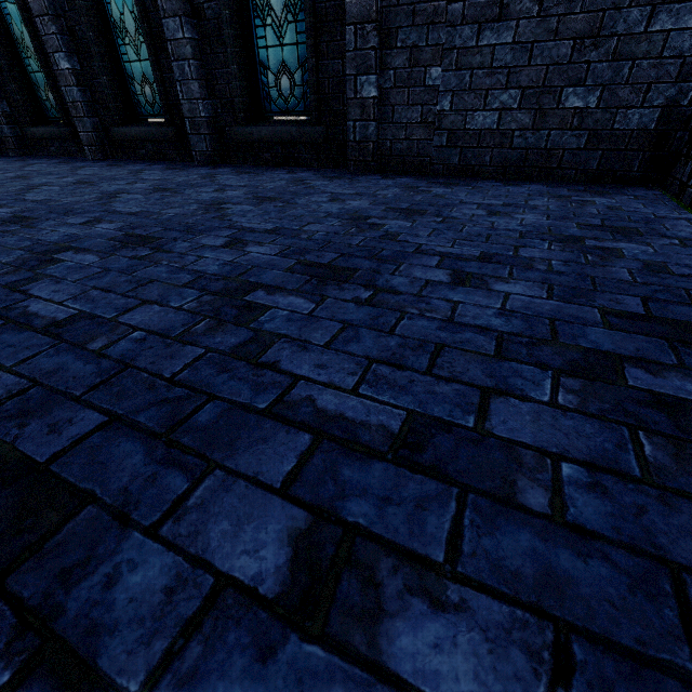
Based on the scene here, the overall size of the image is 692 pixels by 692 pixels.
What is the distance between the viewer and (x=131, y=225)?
108 inches

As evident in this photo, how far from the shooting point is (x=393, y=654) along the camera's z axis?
545 millimetres

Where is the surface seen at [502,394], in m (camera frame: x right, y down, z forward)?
(0.47, 0.15, 1.04)

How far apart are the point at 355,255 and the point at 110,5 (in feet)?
25.0

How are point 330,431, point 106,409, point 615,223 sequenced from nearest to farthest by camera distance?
1. point 330,431
2. point 106,409
3. point 615,223

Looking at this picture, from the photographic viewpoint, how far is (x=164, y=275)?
6.15 ft

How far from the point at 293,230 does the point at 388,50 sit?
10.8ft

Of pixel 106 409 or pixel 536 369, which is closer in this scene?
pixel 106 409

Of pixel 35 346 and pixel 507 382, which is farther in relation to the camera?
pixel 35 346

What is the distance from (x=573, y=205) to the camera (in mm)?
3061

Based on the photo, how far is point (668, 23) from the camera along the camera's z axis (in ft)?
10.5

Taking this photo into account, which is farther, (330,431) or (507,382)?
(507,382)

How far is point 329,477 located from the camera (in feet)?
2.67

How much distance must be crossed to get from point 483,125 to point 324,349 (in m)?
4.31

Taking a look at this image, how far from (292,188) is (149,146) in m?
4.69

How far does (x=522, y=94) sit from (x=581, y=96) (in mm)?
580

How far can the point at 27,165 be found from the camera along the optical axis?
6.43m

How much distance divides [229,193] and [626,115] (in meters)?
4.28

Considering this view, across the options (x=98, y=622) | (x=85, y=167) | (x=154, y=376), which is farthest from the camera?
(x=85, y=167)

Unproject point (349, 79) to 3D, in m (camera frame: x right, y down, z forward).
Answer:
(0.05, -3.44, 4.46)

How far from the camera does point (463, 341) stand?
1.29 metres

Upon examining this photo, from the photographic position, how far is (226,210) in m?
3.14

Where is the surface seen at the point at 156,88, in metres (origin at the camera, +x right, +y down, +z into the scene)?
(-3.45, -4.69, 6.30)
